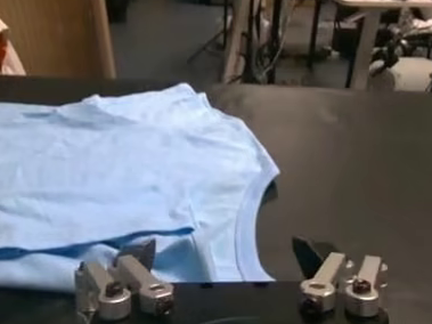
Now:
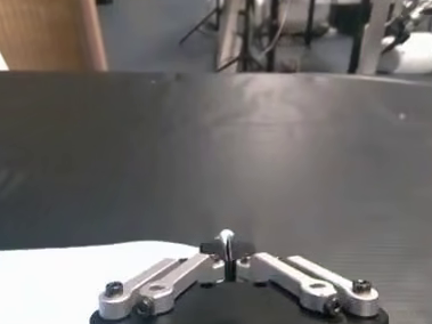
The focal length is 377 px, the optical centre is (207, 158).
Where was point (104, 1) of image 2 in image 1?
[117, 20]
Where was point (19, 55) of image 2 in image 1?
[37, 66]
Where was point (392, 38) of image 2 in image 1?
[381, 62]
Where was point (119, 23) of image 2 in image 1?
[131, 40]
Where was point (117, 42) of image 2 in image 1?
[128, 58]
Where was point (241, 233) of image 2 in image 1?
hidden
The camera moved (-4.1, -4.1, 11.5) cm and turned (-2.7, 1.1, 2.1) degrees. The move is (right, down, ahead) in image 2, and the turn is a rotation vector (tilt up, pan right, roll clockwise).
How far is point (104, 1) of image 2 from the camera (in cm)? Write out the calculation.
In image 1: (117, 20)
Lens distortion: small
With the camera's turn undone = (117, 20) rotated by (2.7, -1.1, -2.1) degrees = (102, 2)
Disparity in x = 102 - 104 = -2 px, too small to triangulate
Estimated depth ≈ 462.5 cm
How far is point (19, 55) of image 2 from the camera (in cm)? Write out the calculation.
In image 1: (37, 66)
Lens distortion: small
With the camera's turn undone = (37, 66) rotated by (2.7, -1.1, -2.1) degrees = (22, 53)
Disparity in x = 22 - 19 = 3 px, too small to triangulate
Estimated depth ≈ 177.3 cm
